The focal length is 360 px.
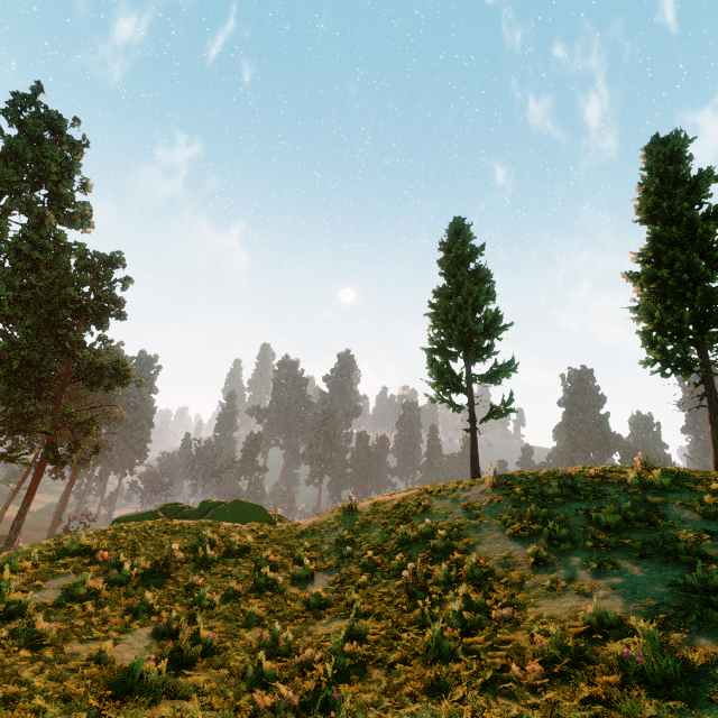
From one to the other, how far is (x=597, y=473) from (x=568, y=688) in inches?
408

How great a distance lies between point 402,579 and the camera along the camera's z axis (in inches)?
380

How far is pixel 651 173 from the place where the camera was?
58.3 feet

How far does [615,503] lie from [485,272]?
15751mm

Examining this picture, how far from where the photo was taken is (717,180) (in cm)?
1628

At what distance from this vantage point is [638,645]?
409 centimetres

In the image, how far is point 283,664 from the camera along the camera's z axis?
5.57 metres

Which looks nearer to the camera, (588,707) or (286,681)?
(588,707)

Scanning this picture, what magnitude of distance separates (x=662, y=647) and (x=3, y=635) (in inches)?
341

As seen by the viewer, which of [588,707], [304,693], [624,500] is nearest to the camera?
[588,707]

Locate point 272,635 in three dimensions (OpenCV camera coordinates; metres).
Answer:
(-1.54, 4.90, 6.36)

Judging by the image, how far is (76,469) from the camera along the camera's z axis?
6406 cm

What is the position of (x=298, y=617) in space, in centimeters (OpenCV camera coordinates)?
(-133, 574, 796)

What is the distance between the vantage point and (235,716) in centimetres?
410

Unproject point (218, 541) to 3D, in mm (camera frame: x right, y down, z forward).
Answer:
(-4887, 6328, 12461)

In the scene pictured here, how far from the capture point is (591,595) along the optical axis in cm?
650

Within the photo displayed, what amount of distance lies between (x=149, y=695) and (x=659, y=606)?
23.6ft

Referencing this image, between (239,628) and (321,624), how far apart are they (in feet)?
5.43

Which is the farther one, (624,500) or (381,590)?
(624,500)

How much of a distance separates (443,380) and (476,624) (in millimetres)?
12204

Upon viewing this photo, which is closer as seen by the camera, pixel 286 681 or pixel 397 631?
pixel 286 681

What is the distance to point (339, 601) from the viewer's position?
888 centimetres

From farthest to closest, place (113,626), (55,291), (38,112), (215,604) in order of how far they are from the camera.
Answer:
(38,112) > (55,291) > (215,604) > (113,626)
